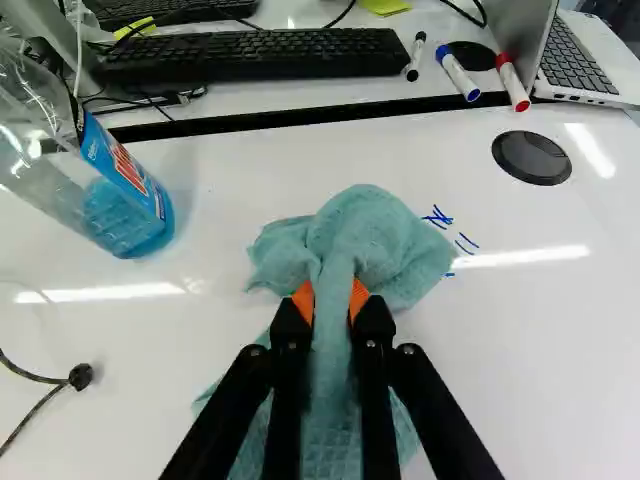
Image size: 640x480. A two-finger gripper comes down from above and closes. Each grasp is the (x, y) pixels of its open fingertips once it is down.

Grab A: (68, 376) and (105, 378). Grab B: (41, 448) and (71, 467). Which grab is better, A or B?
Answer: A

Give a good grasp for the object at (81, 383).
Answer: [[74, 426], [98, 333]]

